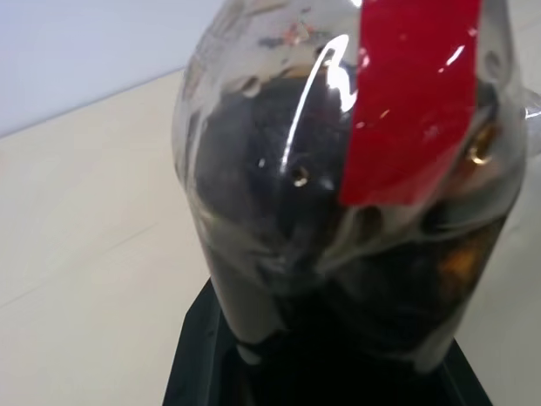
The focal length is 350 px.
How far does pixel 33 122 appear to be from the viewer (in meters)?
0.46

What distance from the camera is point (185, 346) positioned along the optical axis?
6.4 centimetres

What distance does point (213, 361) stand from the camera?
59 millimetres

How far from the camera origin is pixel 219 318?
64mm

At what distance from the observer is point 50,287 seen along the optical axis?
25.0cm

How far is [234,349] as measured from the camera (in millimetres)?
61

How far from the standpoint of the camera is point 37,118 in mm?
457

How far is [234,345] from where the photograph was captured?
2.42 inches
